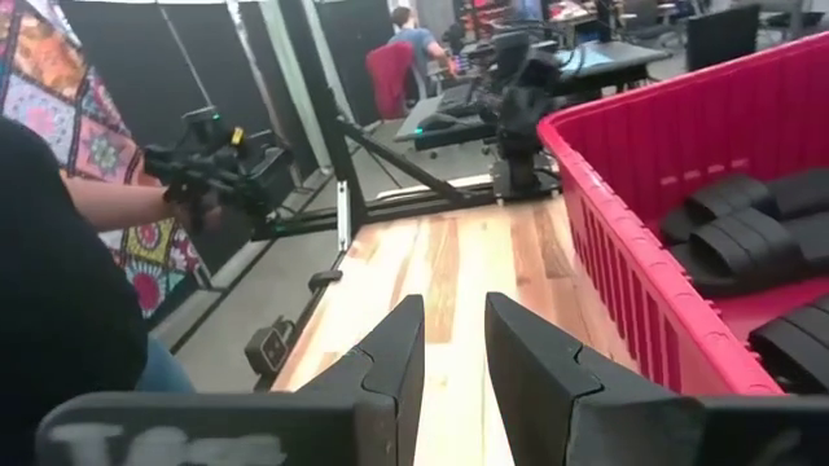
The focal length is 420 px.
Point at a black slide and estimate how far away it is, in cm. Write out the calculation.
Pixel: (746, 253)
Endpoints: (744, 210), (763, 289)
Size in the image = √((763 − 744)² + (289 − 210)²) = 81 px
True size ≈ 9.5 cm
Depth = focal length × true size / size in the image = 420 × 9.5 / 81 = 49.3 cm
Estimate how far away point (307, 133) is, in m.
4.02
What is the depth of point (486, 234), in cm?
76.0
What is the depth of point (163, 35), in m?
2.61
